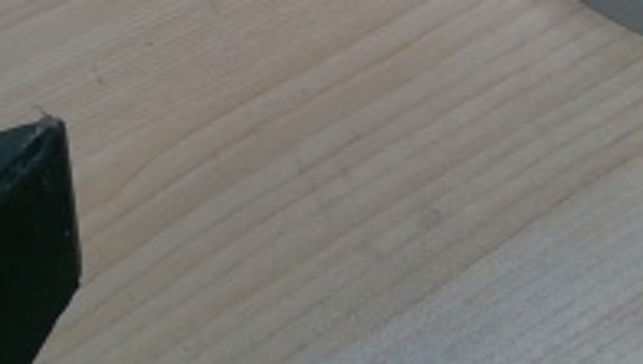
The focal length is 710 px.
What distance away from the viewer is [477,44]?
192 millimetres

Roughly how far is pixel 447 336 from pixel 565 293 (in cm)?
2.7

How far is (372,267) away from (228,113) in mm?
64

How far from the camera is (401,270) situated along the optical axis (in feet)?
0.541

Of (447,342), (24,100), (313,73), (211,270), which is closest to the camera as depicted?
(447,342)

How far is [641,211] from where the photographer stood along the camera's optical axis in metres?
0.159

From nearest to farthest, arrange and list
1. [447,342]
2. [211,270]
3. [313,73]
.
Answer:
[447,342]
[211,270]
[313,73]

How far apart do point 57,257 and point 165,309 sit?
0.277ft

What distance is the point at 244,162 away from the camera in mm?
190

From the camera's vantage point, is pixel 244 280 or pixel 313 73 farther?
pixel 313 73

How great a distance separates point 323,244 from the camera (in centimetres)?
17.3

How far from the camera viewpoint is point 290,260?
173 mm

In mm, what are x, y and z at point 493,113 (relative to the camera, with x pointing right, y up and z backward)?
(44, 18, -180)

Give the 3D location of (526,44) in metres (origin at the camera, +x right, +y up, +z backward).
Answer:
(0.055, 0.037, -0.189)

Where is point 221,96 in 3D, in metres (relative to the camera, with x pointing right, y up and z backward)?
(-0.029, 0.025, -0.204)

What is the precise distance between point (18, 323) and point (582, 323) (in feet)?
0.368

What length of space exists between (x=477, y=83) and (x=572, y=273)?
0.056 meters

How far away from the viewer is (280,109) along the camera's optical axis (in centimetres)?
19.6

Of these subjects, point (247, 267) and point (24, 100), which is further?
point (24, 100)

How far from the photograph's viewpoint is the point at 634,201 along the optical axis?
0.526ft

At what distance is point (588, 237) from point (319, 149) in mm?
69

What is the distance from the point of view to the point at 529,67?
0.606 feet
